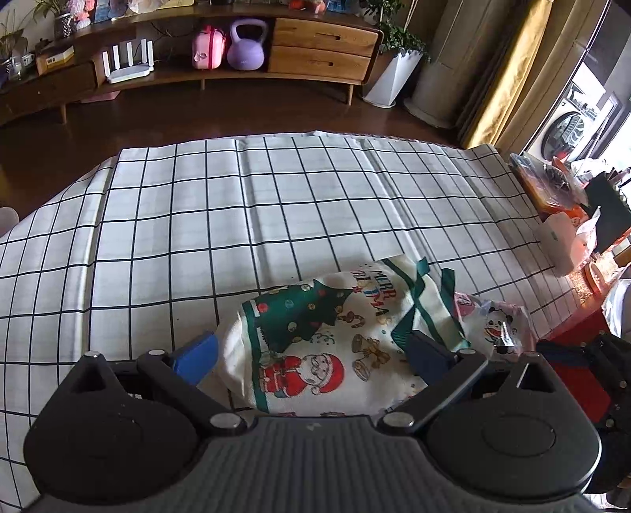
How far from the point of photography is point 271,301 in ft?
0.670

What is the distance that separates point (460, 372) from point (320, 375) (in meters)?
0.106

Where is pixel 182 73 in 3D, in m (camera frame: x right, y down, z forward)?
(-0.613, -0.888, 1.084)

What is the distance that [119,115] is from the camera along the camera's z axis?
110.0cm

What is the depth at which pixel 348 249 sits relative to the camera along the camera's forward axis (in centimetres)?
28.8

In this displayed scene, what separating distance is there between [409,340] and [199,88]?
1.628 metres

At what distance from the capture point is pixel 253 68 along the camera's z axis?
114.3 centimetres

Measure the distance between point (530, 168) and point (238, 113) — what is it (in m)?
1.208

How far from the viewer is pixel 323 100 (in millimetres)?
1408

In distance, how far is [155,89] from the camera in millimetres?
1248

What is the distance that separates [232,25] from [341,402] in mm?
1449

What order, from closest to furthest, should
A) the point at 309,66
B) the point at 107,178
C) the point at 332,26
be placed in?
the point at 107,178
the point at 332,26
the point at 309,66

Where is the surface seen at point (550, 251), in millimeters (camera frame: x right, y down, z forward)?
(377, -18, 355)

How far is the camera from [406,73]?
4.373 ft

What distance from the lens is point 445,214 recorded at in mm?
352

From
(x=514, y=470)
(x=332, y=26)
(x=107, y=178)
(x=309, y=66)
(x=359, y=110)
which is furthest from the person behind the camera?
(x=359, y=110)

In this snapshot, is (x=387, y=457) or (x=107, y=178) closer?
(x=387, y=457)

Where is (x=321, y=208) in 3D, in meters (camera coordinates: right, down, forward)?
(0.010, -0.057, 0.310)

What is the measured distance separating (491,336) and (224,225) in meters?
0.284

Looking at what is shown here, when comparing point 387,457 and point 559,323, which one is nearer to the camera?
point 387,457

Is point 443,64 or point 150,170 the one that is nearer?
point 150,170

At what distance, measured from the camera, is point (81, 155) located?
3.058ft

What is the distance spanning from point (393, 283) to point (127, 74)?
153.2 centimetres
